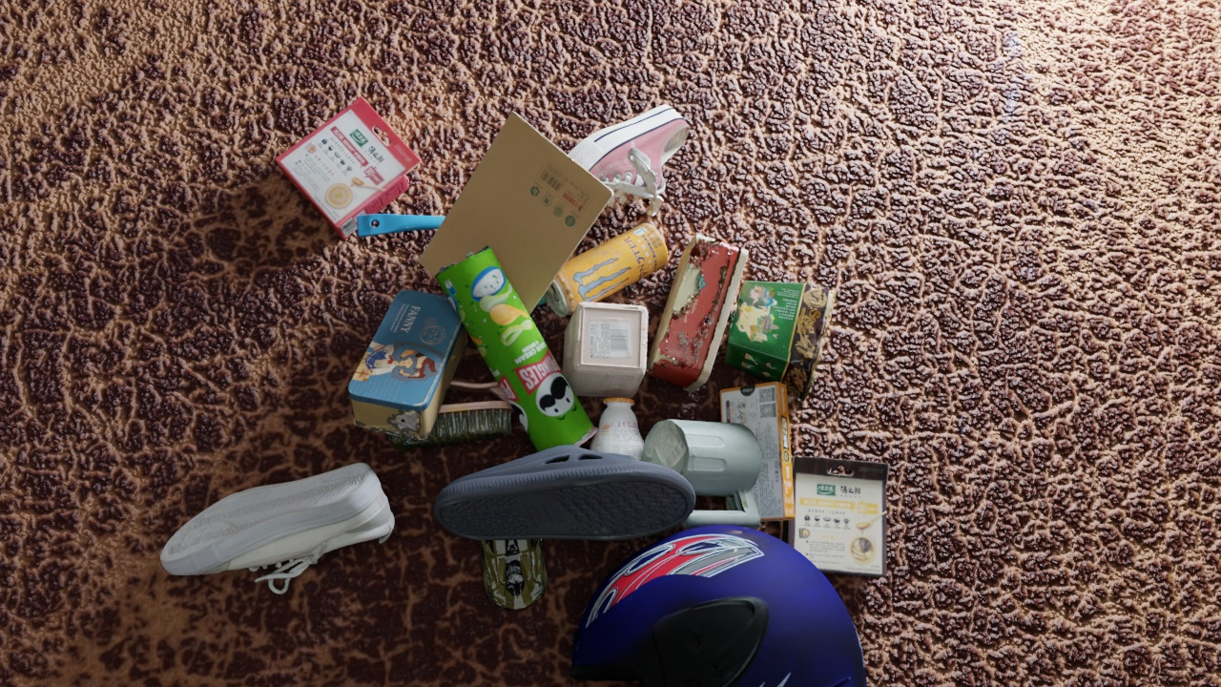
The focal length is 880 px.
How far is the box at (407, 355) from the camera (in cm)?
94.5
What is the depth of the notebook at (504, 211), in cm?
96.7
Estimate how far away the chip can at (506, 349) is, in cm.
94.7
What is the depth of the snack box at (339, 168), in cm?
103.1
